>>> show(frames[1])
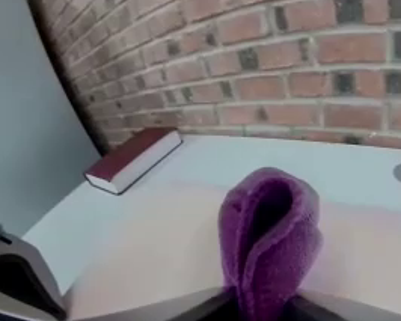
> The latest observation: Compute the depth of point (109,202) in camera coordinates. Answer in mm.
504
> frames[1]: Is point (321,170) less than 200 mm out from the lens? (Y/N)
N
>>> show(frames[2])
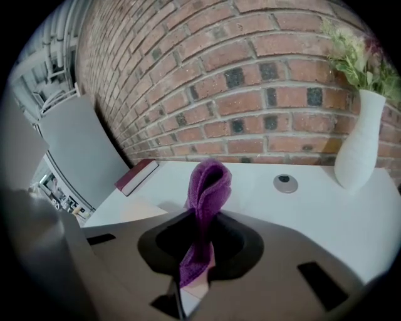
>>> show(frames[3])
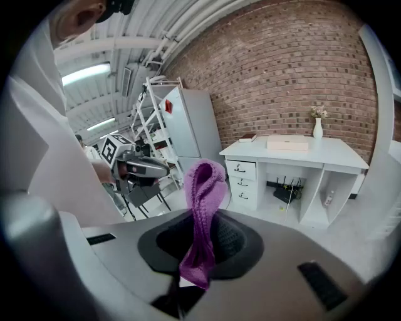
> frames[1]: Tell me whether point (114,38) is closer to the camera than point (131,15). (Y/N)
N
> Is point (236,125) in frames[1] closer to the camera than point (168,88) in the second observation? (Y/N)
N
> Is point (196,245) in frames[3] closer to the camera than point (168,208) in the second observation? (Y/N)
Y
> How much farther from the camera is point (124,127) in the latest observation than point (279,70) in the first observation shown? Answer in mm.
2573
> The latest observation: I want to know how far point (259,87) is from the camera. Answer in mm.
841
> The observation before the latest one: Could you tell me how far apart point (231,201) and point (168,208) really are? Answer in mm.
169
